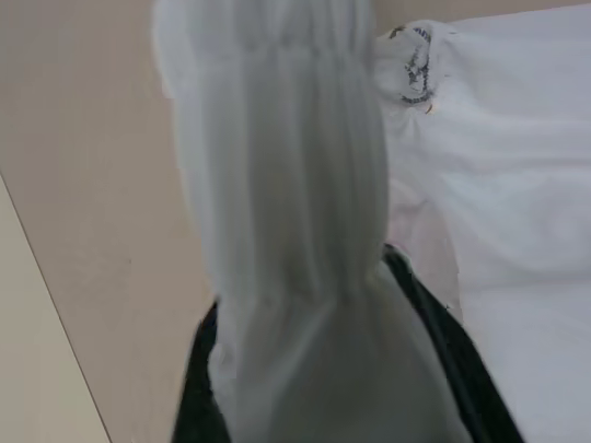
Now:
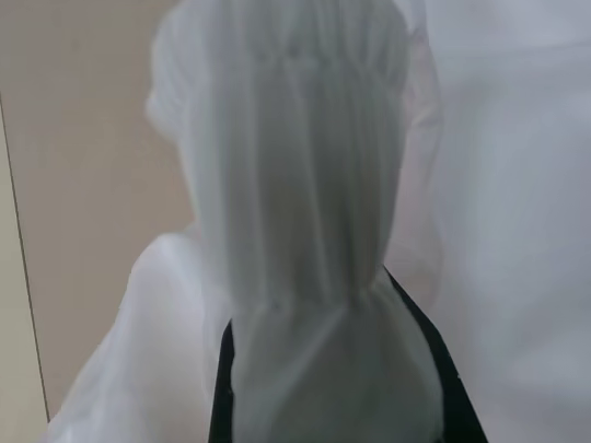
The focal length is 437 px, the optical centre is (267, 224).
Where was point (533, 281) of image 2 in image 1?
out of view
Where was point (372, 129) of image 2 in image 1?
moved
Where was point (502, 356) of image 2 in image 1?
out of view
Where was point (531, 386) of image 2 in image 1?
out of view
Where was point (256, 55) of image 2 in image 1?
moved
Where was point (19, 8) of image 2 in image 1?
[66, 242]
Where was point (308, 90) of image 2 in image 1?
moved
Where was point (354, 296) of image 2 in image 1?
on the gripper
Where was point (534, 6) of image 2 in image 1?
out of view
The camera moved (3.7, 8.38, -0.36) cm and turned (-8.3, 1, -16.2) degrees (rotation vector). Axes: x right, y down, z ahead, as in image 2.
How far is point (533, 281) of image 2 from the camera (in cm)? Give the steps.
Same point in image 1: out of view, so can't triangulate
Estimated depth ≈ 14.5 cm
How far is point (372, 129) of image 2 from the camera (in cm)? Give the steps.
Same point in image 1: it moved, so can't triangulate
Estimated depth ≈ 8.0 cm
